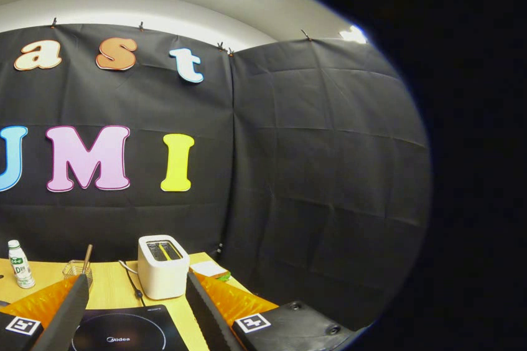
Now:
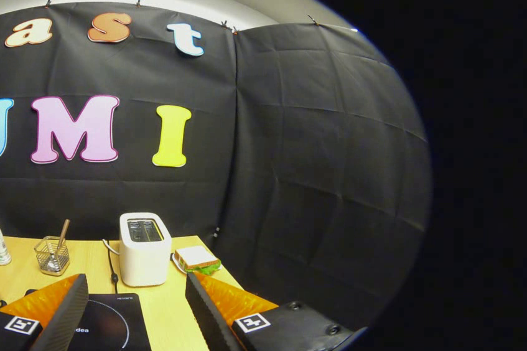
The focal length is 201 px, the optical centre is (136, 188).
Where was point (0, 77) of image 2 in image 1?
[12, 103]
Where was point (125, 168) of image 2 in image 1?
[136, 194]
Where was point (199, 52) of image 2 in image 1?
[199, 79]
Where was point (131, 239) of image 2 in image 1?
[154, 259]
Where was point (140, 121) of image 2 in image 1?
[149, 150]
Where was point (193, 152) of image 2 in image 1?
[197, 176]
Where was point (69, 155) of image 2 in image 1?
[84, 184]
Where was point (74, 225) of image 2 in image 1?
[94, 249]
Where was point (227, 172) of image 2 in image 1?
[227, 192]
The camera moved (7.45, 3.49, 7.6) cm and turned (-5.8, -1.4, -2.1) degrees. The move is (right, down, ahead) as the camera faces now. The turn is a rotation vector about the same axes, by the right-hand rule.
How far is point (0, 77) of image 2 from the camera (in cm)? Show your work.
Same point in image 1: (12, 103)
Lens distortion: too large to triangulate
Estimated depth ≈ 63.3 cm
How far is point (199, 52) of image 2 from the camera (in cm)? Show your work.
Same point in image 1: (199, 79)
Lens distortion: too large to triangulate
Estimated depth ≈ 81.6 cm
